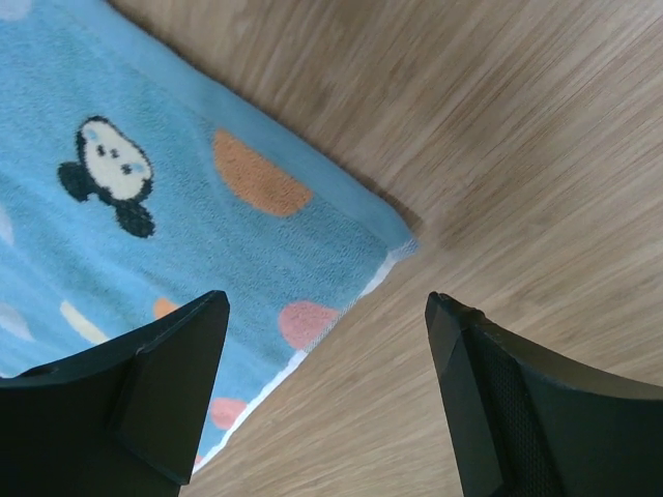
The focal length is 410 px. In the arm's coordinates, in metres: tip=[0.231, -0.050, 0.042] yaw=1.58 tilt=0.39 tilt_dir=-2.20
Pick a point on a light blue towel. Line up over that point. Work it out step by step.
Light blue towel: at (152, 192)
Where the gripper would land: (347, 253)
Error right in the image ≈ -0.094 m
Error up in the image ≈ 0.012 m
Image right, in the arm's axes = (cos(yaw), sin(yaw)) = (cos(1.58), sin(1.58)) = (-0.009, 1.000)
Image up, in the arm's axes = (-sin(yaw), cos(yaw)) = (-1.000, -0.009)
Move = error right × image right + error up × image up = -0.094 × (-0.009, 1.000) + 0.012 × (-1.000, -0.009) = (-0.011, -0.094) m
Goal = tip + move = (0.231, -0.050) + (-0.011, -0.094) = (0.220, -0.144) m
Distance to move = √((-0.011)² + (-0.094)²) = 0.095 m
Lined up to begin with (within 0.02 m)? 0.095 ≥ 0.02, so no
